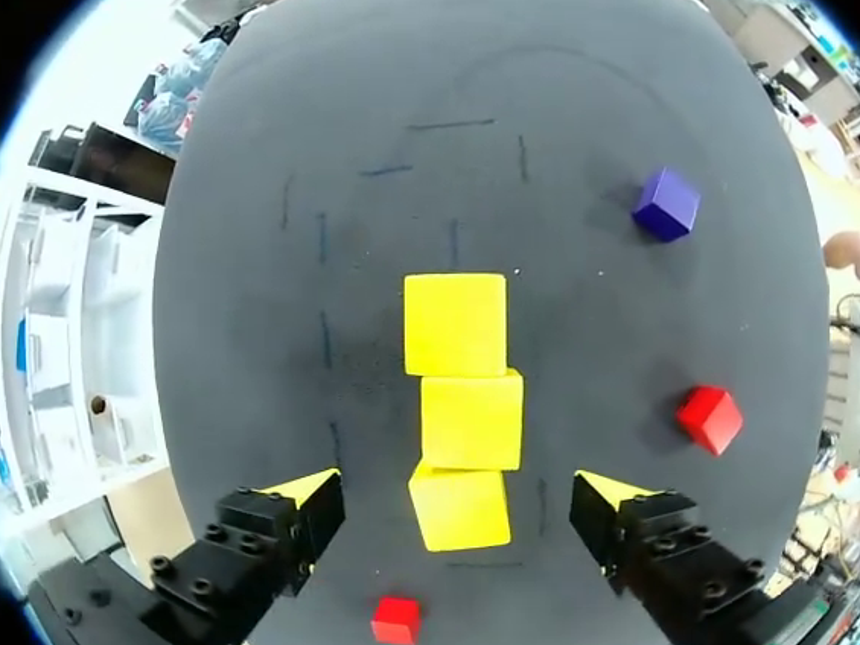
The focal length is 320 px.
toward the yellow cube at pixel 455,312, the camera-relative depth direction for the red cube at pixel 708,416: closer
The photo shows the small purple cube at pixel 668,206, relative to the yellow cube at pixel 455,312, on the right.
If the yellow cube at pixel 455,312 were picked up and set down at the red cube at pixel 708,416, it would have traveled across the image to the right.
Vertical direction in the photo, the yellow cube at pixel 455,312 to the red cube at pixel 708,416: down.
Vertical direction in the photo, the small purple cube at pixel 668,206 to the red cube at pixel 708,416: down.
